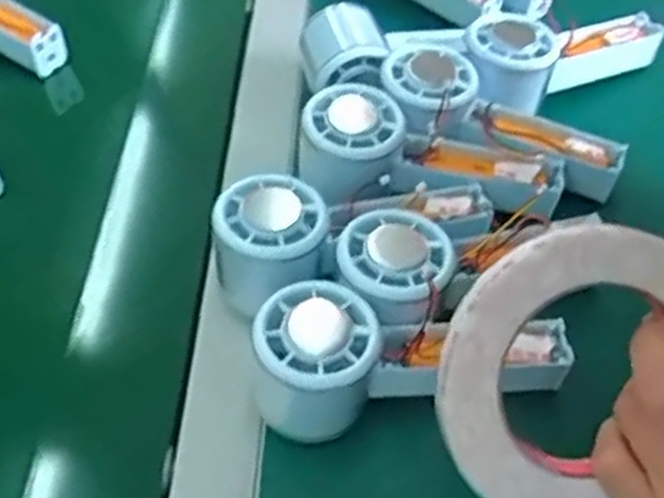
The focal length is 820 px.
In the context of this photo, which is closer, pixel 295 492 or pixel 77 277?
pixel 295 492

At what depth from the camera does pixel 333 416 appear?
0.398 meters

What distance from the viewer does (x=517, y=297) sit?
30.5cm

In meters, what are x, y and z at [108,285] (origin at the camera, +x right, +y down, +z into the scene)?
(-0.399, 0.066, 1.486)

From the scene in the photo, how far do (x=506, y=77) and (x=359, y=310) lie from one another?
20.0 cm

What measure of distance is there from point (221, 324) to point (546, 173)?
204 mm

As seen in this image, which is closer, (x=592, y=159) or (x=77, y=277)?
(x=592, y=159)

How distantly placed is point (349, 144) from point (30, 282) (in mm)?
1120

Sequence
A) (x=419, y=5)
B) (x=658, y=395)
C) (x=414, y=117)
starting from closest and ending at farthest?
(x=658, y=395) < (x=414, y=117) < (x=419, y=5)

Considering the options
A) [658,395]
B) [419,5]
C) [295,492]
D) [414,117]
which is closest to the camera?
[658,395]

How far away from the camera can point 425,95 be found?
0.477m

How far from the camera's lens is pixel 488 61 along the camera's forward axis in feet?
1.632

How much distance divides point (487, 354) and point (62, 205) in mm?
1381

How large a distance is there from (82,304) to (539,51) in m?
1.140

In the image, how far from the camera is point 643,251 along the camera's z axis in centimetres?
30.6

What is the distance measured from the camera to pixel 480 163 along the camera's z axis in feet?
1.558

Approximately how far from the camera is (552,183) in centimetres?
47.1

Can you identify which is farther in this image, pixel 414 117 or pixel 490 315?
pixel 414 117

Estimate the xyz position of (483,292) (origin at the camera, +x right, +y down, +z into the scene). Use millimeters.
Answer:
(56, 16, 305)

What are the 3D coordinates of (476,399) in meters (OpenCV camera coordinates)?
(0.054, 0.056, 0.306)

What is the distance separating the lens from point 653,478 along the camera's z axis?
0.302 m

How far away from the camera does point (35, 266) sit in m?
1.448

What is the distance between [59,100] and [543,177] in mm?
360
